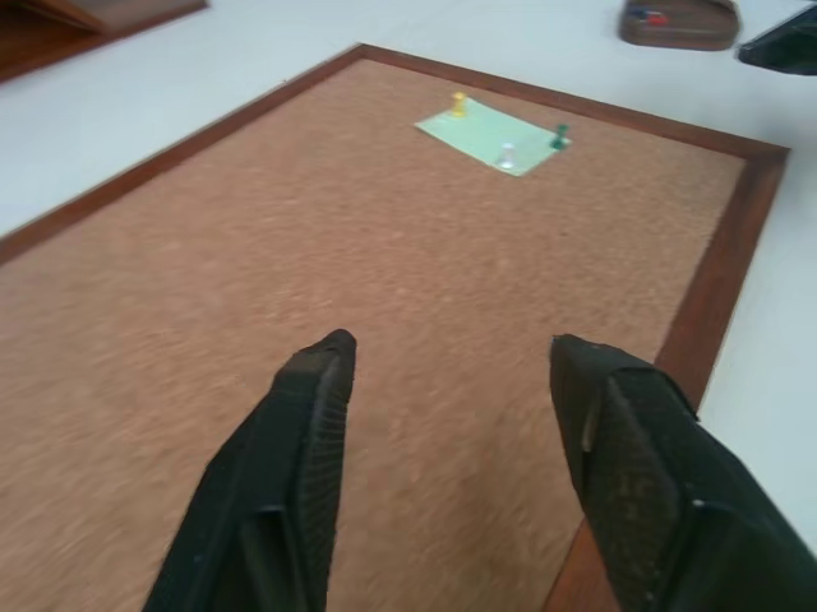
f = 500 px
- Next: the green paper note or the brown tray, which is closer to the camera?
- The green paper note.
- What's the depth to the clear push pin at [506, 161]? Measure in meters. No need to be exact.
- 0.27 metres.
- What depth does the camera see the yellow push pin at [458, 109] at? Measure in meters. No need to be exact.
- 0.31 metres.
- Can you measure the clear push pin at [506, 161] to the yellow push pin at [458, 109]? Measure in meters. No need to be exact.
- 0.06 metres.
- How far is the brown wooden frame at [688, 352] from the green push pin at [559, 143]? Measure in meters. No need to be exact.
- 0.15 metres.
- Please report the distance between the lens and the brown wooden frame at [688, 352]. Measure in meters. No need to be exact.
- 0.18 metres.
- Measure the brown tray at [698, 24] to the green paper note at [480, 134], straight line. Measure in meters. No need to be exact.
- 0.23 metres.
